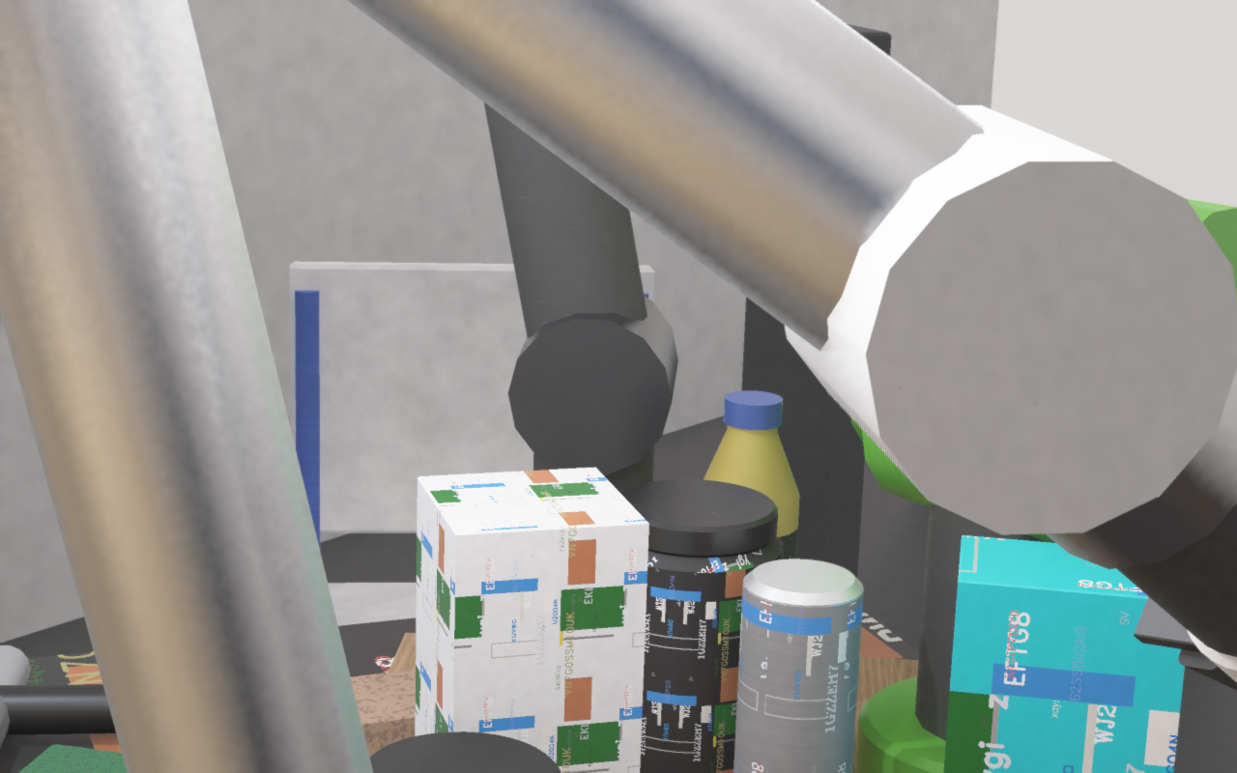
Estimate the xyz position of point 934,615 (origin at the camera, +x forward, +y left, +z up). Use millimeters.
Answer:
(1023, -150, -109)

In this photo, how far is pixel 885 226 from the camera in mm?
460

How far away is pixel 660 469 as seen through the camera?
4.681 metres

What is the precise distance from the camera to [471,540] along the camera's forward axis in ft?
2.551

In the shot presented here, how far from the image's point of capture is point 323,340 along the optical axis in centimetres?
248.3

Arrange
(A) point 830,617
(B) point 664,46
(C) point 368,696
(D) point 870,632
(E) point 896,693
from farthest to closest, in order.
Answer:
1. (D) point 870,632
2. (E) point 896,693
3. (C) point 368,696
4. (A) point 830,617
5. (B) point 664,46

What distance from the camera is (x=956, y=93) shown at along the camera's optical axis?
224.49 inches

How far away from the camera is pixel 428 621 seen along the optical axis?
83.1cm

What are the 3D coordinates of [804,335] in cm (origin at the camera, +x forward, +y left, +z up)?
(49.3, -4.3, 1.2)

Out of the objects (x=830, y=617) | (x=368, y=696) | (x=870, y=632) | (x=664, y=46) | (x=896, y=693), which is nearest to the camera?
(x=664, y=46)

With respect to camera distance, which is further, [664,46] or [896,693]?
[896,693]

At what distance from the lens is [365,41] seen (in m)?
3.986

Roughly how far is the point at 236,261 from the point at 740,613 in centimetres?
49.6

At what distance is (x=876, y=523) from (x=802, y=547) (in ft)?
4.009

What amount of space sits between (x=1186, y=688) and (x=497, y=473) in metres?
2.919

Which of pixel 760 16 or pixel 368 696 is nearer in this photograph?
pixel 760 16

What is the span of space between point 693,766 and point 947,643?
0.439 ft

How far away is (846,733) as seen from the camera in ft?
3.120

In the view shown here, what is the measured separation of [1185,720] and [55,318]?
3139 mm

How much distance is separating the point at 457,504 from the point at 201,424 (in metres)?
0.289

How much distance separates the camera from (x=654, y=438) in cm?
110.5

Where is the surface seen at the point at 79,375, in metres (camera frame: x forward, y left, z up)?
(0.516, 0.129, 0.003)
